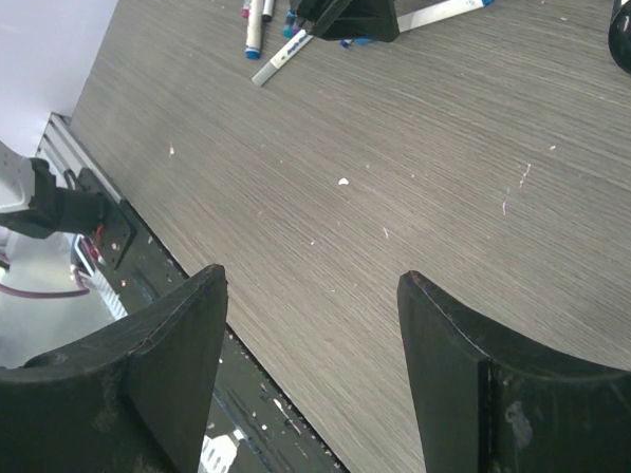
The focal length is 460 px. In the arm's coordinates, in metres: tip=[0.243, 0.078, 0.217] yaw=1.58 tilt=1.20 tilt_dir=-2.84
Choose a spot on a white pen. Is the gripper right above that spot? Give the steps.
White pen: pixel (255, 32)
Spot straight below the gripper: (494, 306)
Error right in the picture ≈ -0.219 m
Error up in the picture ≈ 0.299 m
Picture right, in the arm's axes = (cos(yaw), sin(yaw)) = (cos(1.58), sin(1.58)) = (-0.009, 1.000)
Picture up, in the arm's axes = (-sin(yaw), cos(yaw)) = (-1.000, -0.009)
Move = error right × picture right + error up × picture up = -0.219 × (-0.009, 1.000) + 0.299 × (-1.000, -0.009) = (-0.297, -0.222) m
New position = tip + move = (0.243, 0.078) + (-0.297, -0.222) = (-0.054, -0.144) m
Distance to move = √((-0.297)² + (-0.222)²) = 0.371 m
Lined up (within 0.02 m)? 0.371 ≥ 0.02, so no
